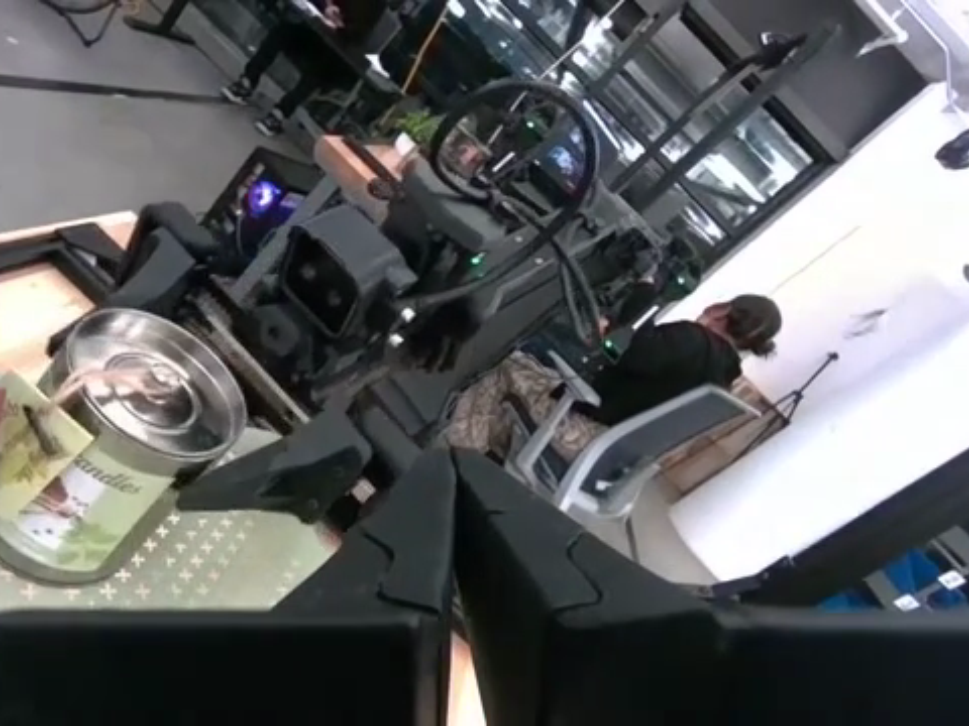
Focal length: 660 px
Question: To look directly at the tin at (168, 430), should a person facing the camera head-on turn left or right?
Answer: right

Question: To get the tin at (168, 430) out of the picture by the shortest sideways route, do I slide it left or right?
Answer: left

